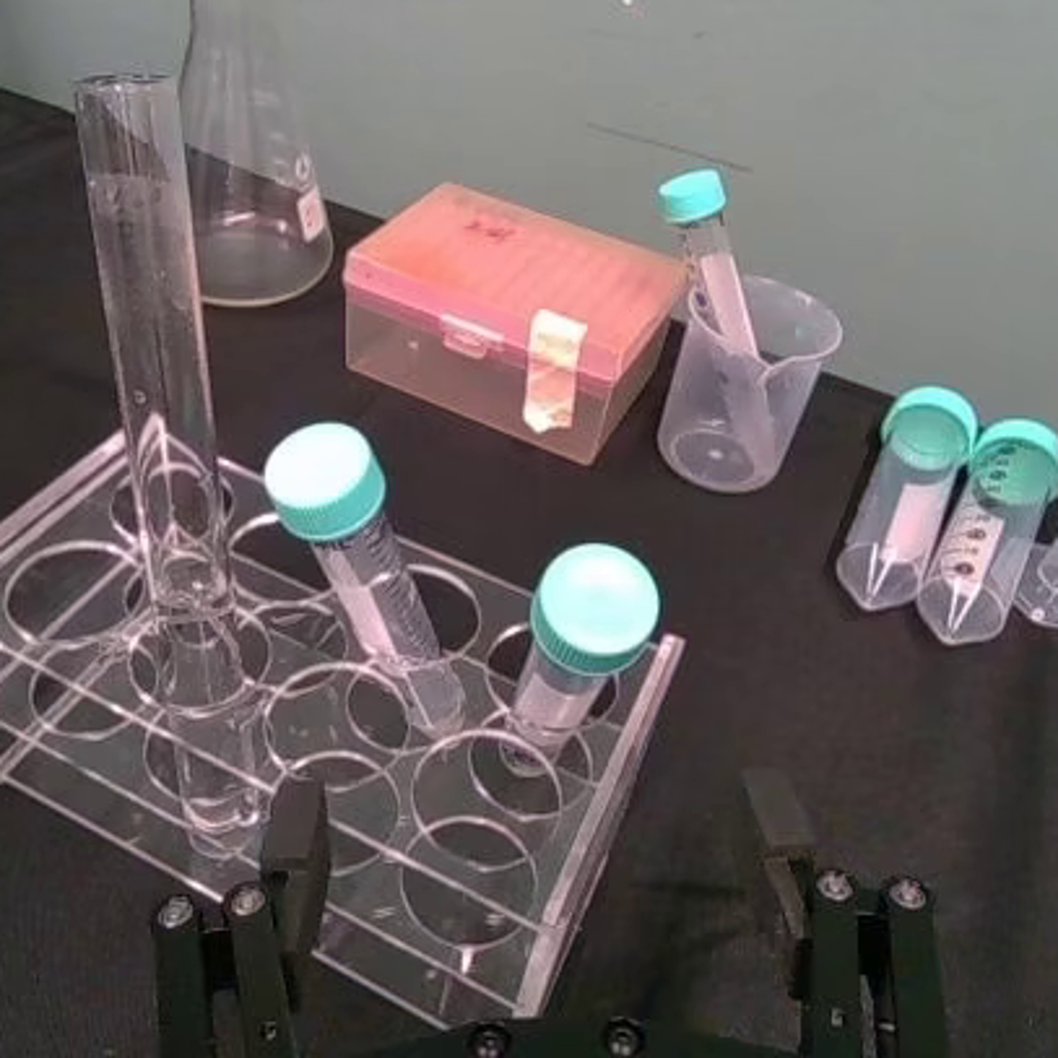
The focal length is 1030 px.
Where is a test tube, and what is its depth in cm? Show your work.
Location: (926, 432)
Endpoints: (867, 484), (945, 514)
Size in the image = sqrt((945 - 867)^2 + (514 - 484)^2) = 84 px
Actual size ≈ 3.1 cm
Depth = focal length * actual size / size in the image = 1030 * 3.1 / 84 = 38.0 cm
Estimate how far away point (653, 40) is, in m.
0.675
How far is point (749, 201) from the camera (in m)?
0.702
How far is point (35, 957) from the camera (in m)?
0.236
